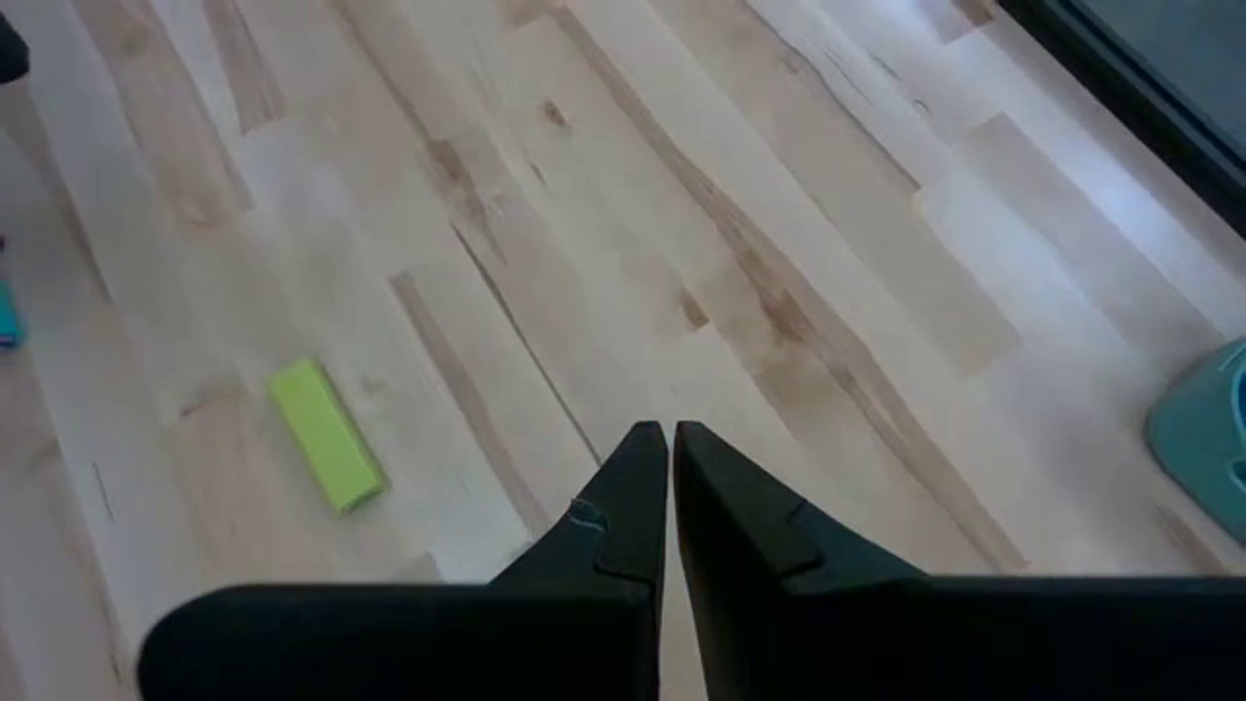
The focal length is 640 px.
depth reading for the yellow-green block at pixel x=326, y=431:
30 cm.
